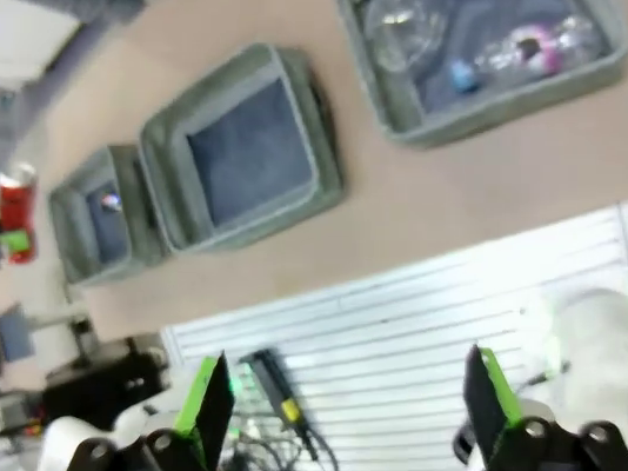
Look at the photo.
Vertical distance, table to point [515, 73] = 4.6 cm
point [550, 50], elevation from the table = 6.2 cm
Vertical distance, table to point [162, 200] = 6.9 cm
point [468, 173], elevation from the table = 0.0 cm
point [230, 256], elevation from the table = 0.0 cm
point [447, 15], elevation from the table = 2.5 cm
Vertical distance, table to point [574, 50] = 5.6 cm
